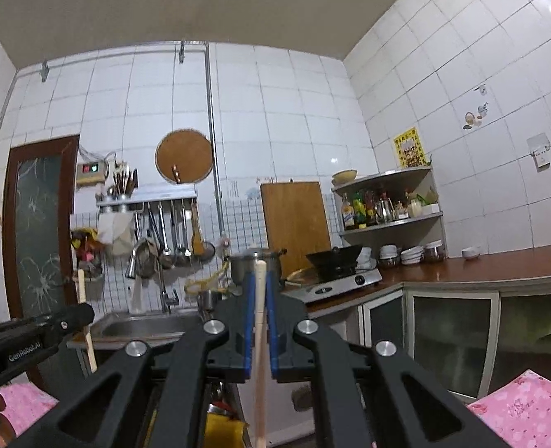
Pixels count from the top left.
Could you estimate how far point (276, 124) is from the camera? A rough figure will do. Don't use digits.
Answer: One hundred seventy-one centimetres.
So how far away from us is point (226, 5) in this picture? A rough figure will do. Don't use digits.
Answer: One hundred twenty-eight centimetres.
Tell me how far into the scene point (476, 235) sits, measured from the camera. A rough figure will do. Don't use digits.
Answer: One hundred twenty centimetres.
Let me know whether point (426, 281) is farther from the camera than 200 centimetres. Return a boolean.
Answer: False
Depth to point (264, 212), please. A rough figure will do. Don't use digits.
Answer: One hundred fifty-seven centimetres.
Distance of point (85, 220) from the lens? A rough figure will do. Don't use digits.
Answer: One hundred eighteen centimetres.
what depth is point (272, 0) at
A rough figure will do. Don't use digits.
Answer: One hundred twenty-nine centimetres.
